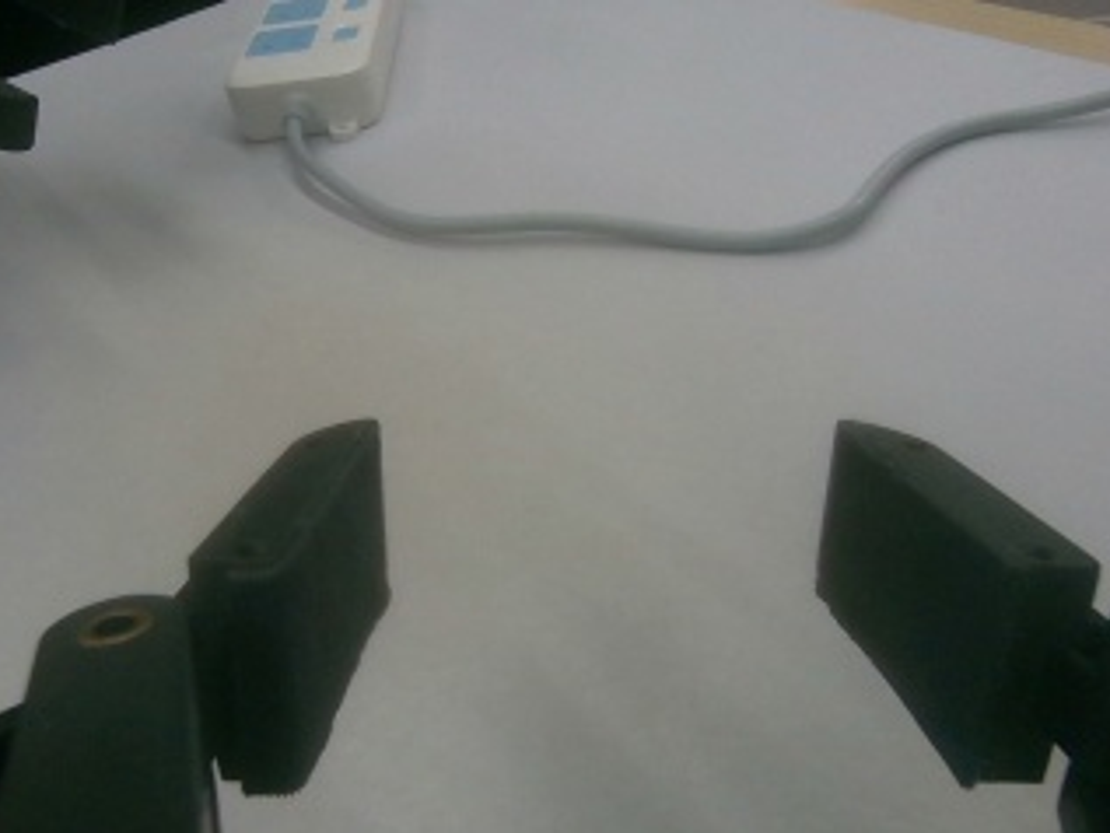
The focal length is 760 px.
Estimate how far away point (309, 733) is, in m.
0.07
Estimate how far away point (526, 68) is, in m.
0.39
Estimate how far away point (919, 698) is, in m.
0.08
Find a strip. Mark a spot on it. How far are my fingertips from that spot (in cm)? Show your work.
Where the fingertips would meet: at (598, 463), depth ≈ 11.2 cm
Strip: at (313, 54), depth ≈ 35.8 cm
Forward = object depth - fingertip depth = 35.8 - 11.2 = 24.6 cm
Right of the fingertips ≈ -11.5 cm
Down from the fingertips ≈ -17.9 cm
Total distance = sqrt(forward^2 + right^2 + down^2) = sqrt(24.6^2 + (-11.5)^2 + (-17.9)^2) = 32.5 cm
